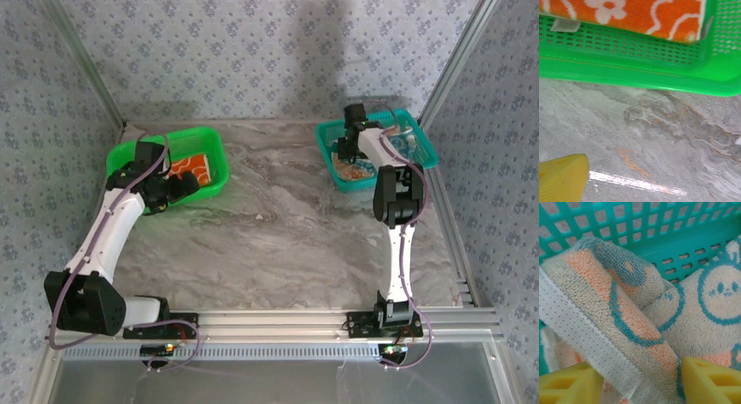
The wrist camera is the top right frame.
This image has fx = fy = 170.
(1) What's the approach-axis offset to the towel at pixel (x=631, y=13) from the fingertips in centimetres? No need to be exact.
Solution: 17 centimeters
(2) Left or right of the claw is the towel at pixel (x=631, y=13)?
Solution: Left
